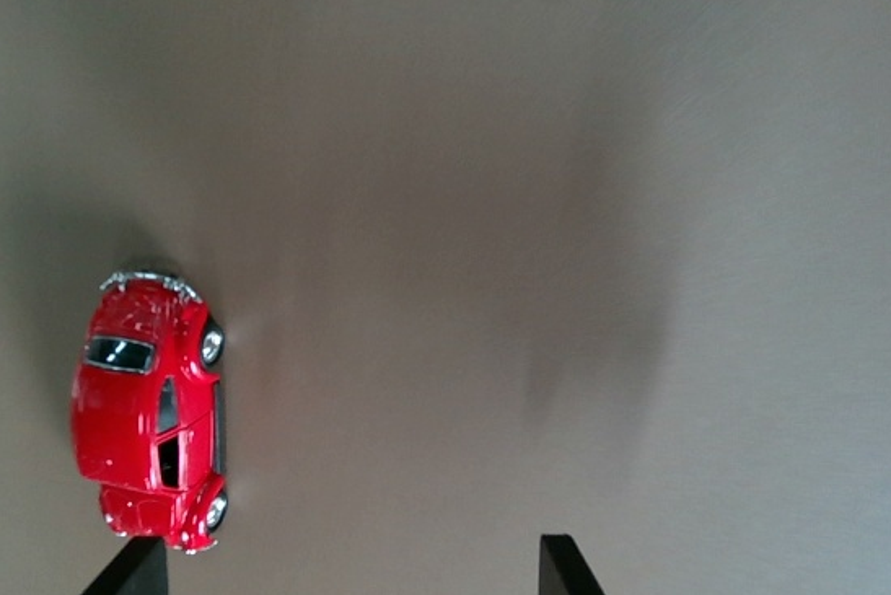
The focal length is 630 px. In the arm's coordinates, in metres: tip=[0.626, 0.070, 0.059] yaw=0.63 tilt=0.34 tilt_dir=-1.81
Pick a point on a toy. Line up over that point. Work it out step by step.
Toy: pixel (150, 416)
Spot straight below the gripper: (413, 428)
Gap right in the image ≈ -0.085 m
Gap up in the image ≈ 0.011 m
Image right, in the arm's axes = (cos(yaw), sin(yaw)) = (cos(0.63), sin(0.63)) = (0.808, 0.589)
Image up, in the arm's axes = (-sin(yaw), cos(yaw)) = (-0.589, 0.808)
Move = gap right · image right + gap up · image up = -0.085 · (0.808, 0.589) + 0.011 · (-0.589, 0.808) = (-0.075, -0.041) m
Target = tip + move = (0.626, 0.070) + (-0.075, -0.041) = (0.551, 0.029) m
Length of the move = √((-0.075)² + (-0.041)²) = 0.085 m
Lined up already (within 0.02 m)? 0.085 ≥ 0.02, so no
